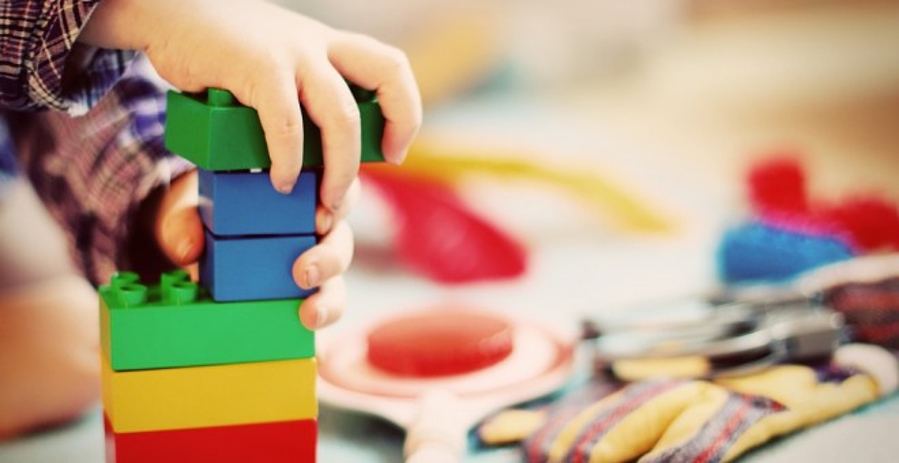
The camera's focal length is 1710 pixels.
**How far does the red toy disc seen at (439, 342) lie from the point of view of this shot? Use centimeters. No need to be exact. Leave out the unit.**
62

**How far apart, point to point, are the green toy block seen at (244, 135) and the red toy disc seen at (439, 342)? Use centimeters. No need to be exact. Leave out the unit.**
15

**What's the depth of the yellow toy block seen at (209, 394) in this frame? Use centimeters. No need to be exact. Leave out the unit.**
51

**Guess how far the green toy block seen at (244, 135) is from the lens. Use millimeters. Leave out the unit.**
500

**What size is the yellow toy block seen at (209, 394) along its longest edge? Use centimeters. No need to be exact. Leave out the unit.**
6

